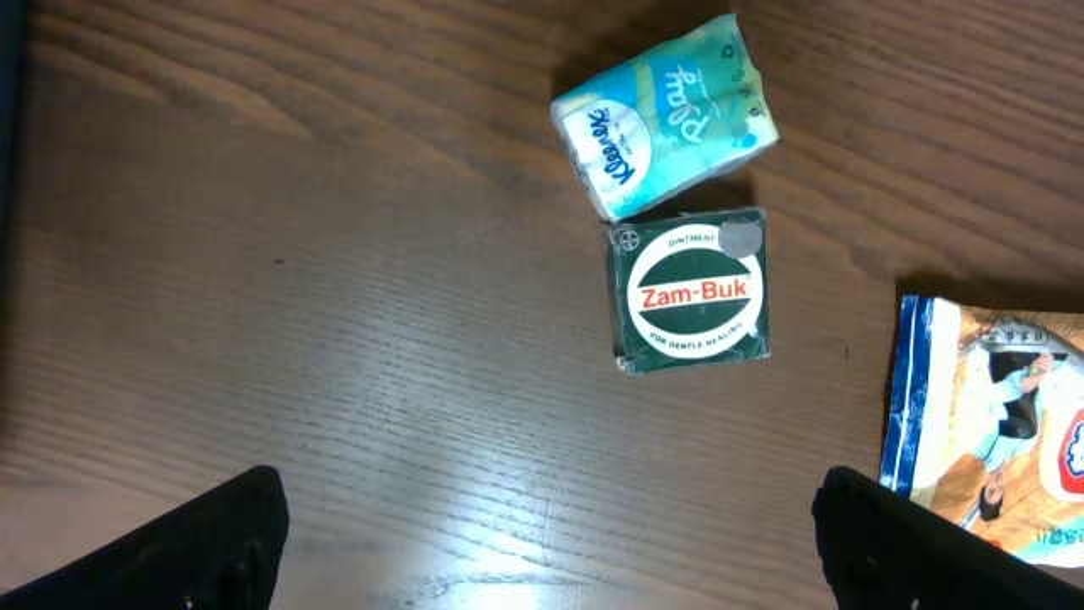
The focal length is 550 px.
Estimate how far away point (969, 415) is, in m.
0.258
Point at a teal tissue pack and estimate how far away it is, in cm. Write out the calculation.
Location: (664, 121)
Edges: (575, 164), (759, 77)
Span in the image = sqrt((759 - 575)**2 + (164 - 77)**2) = 204 px
True span ~ 7.6 cm
Distance = focal length * true span / span in the image = 550 * 7.6 / 204 = 20.5 cm
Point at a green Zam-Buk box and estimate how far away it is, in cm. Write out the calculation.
Location: (686, 268)
Edges: (612, 300), (765, 282)
Span in the image = sqrt((765 - 612)**2 + (300 - 282)**2) = 154 px
True span ~ 6.3 cm
Distance = focal length * true span / span in the image = 550 * 6.3 / 154 = 22.5 cm
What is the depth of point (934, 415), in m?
0.257
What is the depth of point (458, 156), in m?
0.233
